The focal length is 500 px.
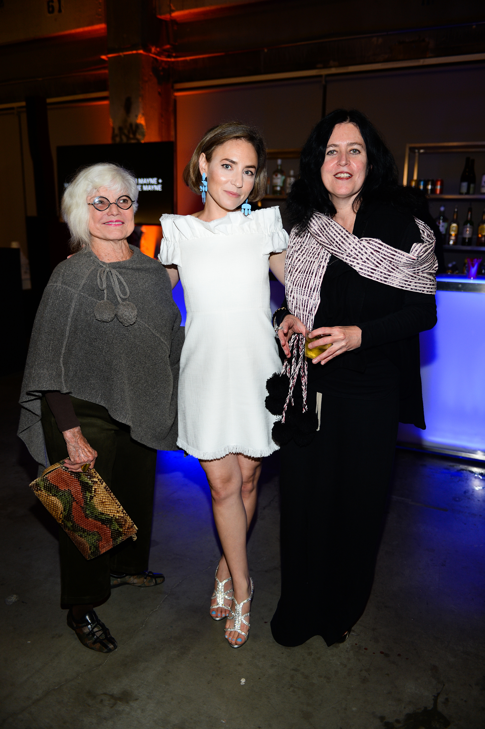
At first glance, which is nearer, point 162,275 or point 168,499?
point 162,275

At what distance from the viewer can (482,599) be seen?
7.19 ft

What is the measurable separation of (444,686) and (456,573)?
28.1 inches

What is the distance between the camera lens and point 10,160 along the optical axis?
826 centimetres

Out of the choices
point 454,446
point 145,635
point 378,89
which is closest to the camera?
point 145,635

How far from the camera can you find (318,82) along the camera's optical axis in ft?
18.9

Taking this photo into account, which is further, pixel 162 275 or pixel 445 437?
pixel 445 437

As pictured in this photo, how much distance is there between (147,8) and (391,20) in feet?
8.72

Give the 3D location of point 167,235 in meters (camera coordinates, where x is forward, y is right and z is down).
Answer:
(1.76, -0.26, -0.45)

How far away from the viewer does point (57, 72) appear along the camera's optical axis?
654 centimetres

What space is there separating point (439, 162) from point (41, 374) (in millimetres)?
5101

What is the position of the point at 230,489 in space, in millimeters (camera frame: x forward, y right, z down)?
(1841, -43, 459)

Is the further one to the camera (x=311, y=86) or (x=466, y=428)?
(x=311, y=86)

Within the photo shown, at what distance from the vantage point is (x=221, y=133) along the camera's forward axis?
5.58 ft

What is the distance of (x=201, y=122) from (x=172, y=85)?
1.77ft

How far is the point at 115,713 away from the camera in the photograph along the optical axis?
5.37 feet

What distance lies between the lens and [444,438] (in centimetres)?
360

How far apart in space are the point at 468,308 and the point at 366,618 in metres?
2.11

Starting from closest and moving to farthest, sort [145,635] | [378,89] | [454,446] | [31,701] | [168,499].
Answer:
[31,701]
[145,635]
[168,499]
[454,446]
[378,89]

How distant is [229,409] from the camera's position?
69.0 inches

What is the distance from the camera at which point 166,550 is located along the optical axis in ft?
8.34

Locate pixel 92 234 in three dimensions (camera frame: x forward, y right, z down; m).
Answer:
(1.78, -0.53, -0.46)

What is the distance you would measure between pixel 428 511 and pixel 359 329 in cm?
185
